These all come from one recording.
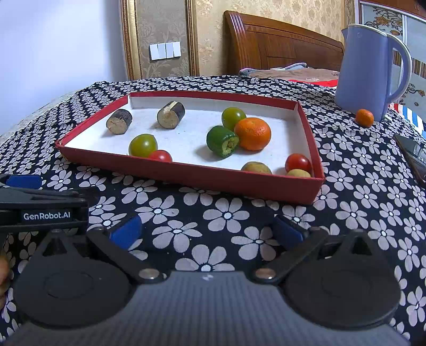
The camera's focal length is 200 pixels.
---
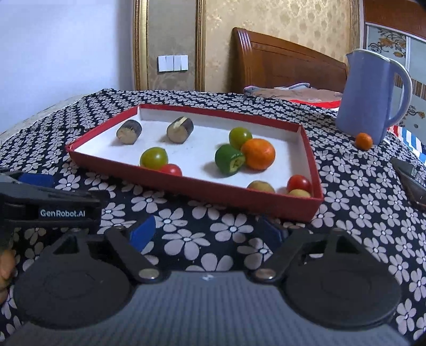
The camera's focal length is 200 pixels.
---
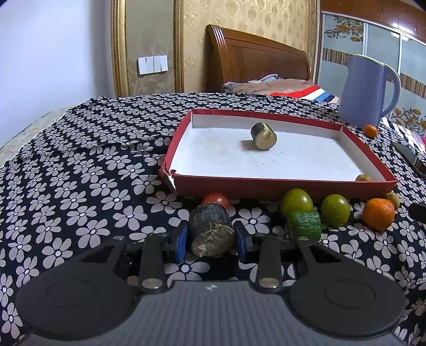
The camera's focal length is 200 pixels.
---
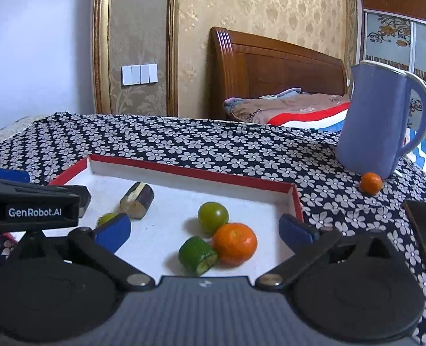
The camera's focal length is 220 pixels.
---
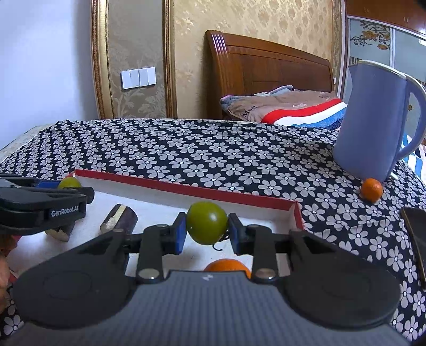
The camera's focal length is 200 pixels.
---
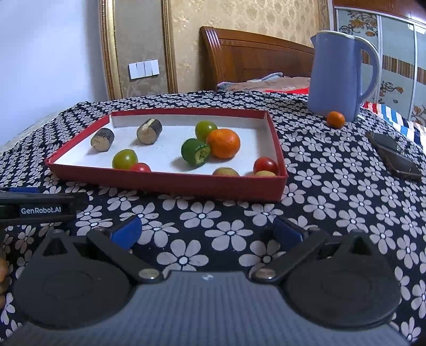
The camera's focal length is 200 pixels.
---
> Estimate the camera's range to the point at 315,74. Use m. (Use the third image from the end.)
1.679 meters
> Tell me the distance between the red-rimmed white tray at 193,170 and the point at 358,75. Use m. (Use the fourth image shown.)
0.398 meters
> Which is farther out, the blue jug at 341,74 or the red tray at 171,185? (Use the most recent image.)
The blue jug
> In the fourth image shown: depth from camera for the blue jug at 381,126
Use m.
0.350 meters
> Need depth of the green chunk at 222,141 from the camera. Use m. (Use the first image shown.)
0.211 meters
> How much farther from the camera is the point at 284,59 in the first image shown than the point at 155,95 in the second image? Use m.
0.648 meters
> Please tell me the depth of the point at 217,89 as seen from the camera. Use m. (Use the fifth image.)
1.080 meters
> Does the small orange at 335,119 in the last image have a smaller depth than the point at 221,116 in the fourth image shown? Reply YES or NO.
YES
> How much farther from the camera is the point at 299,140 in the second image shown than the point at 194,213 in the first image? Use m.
0.136 meters
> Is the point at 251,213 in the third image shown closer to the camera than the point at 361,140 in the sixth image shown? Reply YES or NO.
YES
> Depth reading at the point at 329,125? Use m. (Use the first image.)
0.299 meters
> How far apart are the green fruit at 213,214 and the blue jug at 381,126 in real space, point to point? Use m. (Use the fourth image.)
0.376 meters
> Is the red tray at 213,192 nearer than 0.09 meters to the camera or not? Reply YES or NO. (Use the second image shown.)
NO
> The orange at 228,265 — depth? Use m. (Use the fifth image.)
0.149 meters
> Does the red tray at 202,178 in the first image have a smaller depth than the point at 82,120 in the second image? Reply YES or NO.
YES
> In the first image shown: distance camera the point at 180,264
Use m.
0.124 meters
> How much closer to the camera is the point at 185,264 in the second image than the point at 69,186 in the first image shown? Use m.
0.065 meters
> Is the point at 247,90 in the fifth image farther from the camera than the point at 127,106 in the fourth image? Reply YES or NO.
YES
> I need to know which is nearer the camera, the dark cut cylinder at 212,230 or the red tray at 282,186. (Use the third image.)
The dark cut cylinder
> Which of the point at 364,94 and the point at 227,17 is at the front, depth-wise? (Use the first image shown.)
The point at 364,94
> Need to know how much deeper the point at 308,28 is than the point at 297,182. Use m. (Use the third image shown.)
1.794 meters
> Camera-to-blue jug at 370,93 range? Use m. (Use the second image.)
0.334 meters
